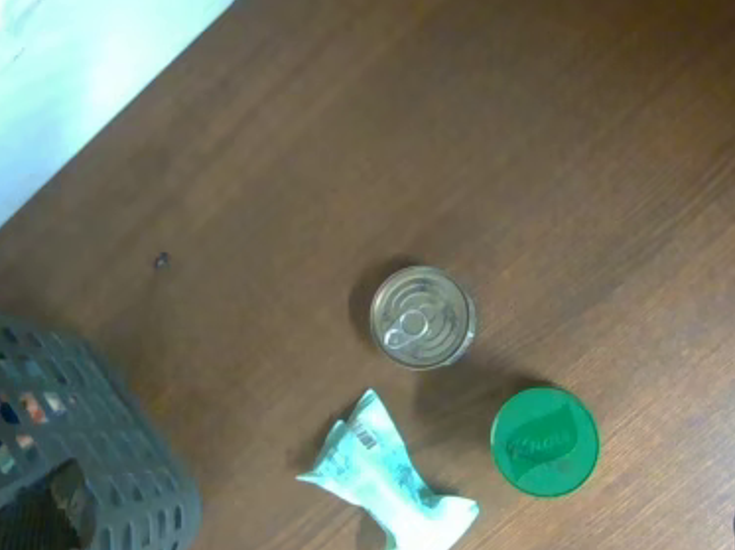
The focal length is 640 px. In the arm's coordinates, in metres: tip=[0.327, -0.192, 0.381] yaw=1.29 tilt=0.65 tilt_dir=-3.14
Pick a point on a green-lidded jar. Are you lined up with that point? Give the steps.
Green-lidded jar: pixel (544, 436)
Spot straight below the gripper: (525, 409)
Gap right in the picture ≈ 0.011 m
Gap up in the picture ≈ -0.016 m
Picture right, in the arm's axes = (cos(yaw), sin(yaw)) = (cos(1.29), sin(1.29)) = (0.277, 0.961)
Picture up, in the arm's axes = (-sin(yaw), cos(yaw)) = (-0.961, 0.277)
Move = gap right × picture right + gap up × picture up = 0.011 × (0.277, 0.961) + (-0.016) × (-0.961, 0.277) = (0.018, 0.006) m
Goal = tip + move = (0.327, -0.192) + (0.018, 0.006) = (0.345, -0.186) m
Length of the move = √(0.018² + 0.006²) = 0.019 m
Lined up (within 0.02 m)? 0.019 < 0.02, so yes
